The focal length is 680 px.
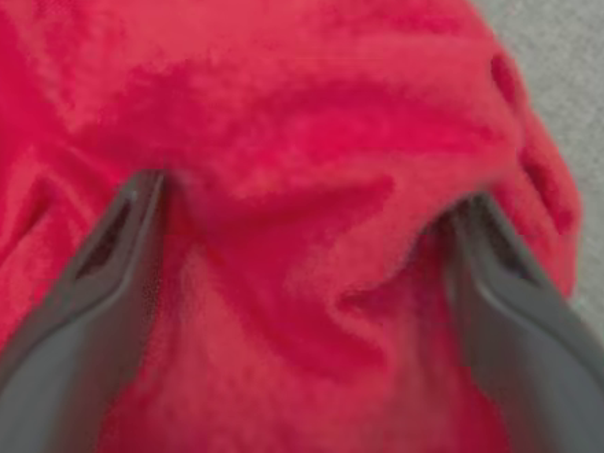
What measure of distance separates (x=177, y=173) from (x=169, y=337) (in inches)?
1.04

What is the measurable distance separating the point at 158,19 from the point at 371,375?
0.062m

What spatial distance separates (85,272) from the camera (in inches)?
3.47

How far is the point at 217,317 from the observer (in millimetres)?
109

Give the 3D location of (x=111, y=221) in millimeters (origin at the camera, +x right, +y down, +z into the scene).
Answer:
(-27, -1, 95)

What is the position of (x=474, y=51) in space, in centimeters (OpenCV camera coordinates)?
(2.5, -2.5, 9.4)

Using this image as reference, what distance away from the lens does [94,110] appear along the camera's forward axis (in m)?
0.103

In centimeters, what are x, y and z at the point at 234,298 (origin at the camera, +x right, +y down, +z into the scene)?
(-1.1, 1.1, 10.9)

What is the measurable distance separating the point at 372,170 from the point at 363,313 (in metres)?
0.022

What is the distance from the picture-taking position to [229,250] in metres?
0.107

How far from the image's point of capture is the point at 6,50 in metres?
0.105

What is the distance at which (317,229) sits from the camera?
0.099m

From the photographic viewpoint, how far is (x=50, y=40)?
103mm

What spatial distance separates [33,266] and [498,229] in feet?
0.235

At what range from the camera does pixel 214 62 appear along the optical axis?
0.094 meters

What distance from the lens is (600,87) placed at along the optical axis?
0.163 m

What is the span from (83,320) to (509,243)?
0.055 metres
